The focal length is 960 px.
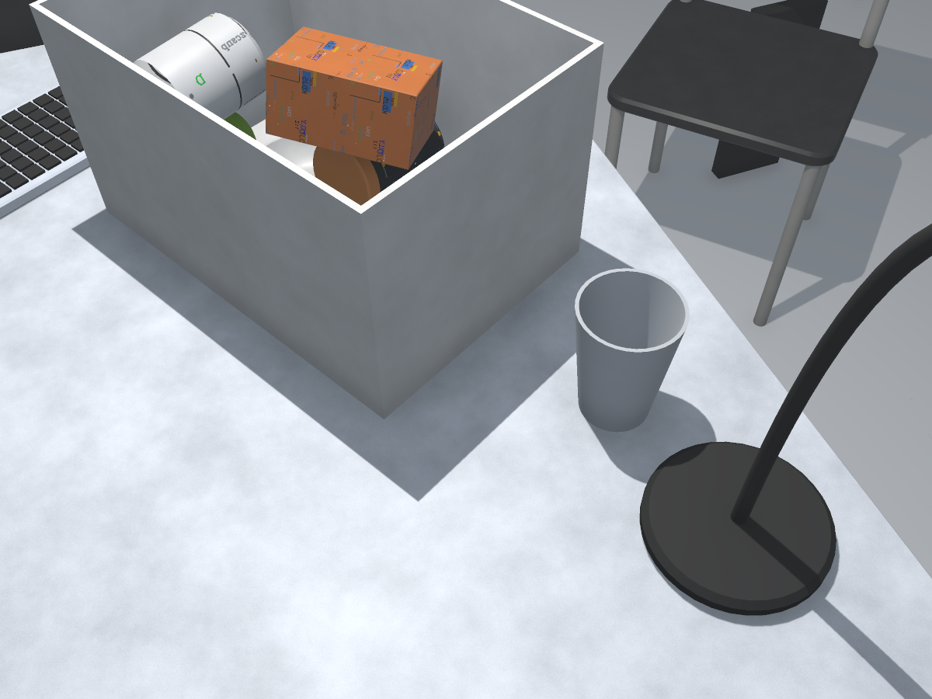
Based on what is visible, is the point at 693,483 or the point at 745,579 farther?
the point at 693,483

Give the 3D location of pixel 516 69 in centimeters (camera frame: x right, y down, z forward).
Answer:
(4.2, -23.6, 80.6)

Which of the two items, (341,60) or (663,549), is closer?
(663,549)

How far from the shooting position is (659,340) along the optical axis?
745mm

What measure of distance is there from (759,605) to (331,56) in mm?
537

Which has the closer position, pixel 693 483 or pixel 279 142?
pixel 693 483

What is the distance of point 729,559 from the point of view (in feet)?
2.205

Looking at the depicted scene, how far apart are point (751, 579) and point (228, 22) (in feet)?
2.015

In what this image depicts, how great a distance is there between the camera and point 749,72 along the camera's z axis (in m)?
1.865

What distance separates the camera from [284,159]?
0.641 m

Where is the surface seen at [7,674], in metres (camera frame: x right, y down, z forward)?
(-0.306, 0.217, 0.638)

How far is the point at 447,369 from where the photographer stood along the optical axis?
0.807 meters

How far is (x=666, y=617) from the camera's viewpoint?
2.177ft

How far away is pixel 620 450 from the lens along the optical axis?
753 millimetres

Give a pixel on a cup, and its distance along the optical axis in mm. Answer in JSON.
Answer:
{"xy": [630, 323], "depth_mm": 757}

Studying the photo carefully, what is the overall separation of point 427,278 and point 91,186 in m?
0.442

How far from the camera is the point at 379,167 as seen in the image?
831 millimetres

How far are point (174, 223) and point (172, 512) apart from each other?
0.860 ft
